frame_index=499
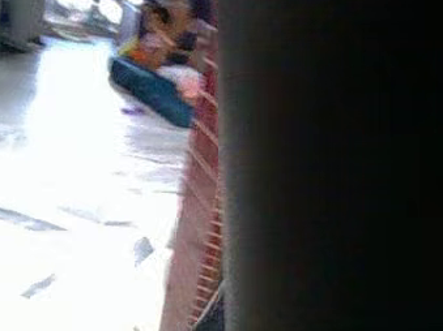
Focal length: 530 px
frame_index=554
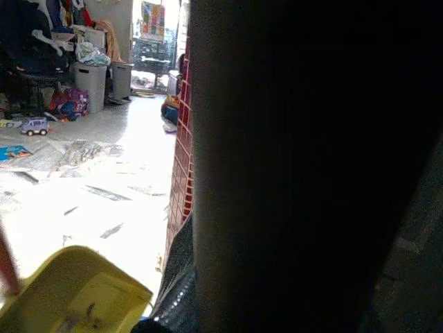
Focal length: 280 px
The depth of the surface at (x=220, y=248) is 0.065 meters.
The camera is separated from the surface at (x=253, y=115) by 0.053 meters.
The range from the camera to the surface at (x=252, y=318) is 0.066 meters.
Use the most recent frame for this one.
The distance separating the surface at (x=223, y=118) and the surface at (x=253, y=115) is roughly 0.006 meters.
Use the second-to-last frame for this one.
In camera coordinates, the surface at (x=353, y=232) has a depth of 0.056 meters.
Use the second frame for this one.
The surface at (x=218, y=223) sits 0.064 meters from the camera.
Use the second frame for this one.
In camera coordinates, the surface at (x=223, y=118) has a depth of 0.056 meters.
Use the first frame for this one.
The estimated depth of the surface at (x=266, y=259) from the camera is 0.063 meters.
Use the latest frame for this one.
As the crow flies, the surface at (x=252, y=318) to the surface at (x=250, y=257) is 0.016 meters.
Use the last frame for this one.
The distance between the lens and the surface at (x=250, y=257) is 0.062 meters.
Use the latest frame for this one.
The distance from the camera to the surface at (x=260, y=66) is 0.050 meters.
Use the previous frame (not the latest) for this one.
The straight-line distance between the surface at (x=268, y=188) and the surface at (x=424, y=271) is 0.019 meters.
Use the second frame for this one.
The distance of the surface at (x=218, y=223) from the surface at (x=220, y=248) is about 0.006 meters.
